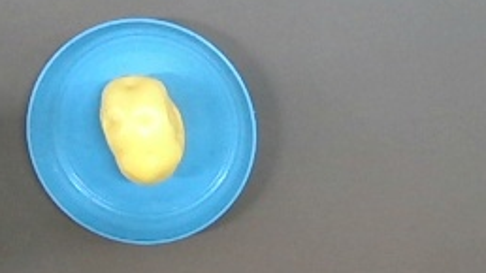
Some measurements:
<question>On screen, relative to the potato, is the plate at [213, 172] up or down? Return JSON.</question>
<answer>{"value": "down"}</answer>
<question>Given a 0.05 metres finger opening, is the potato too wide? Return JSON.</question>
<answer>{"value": true}</answer>
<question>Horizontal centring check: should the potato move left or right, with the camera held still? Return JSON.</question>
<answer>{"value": "right"}</answer>
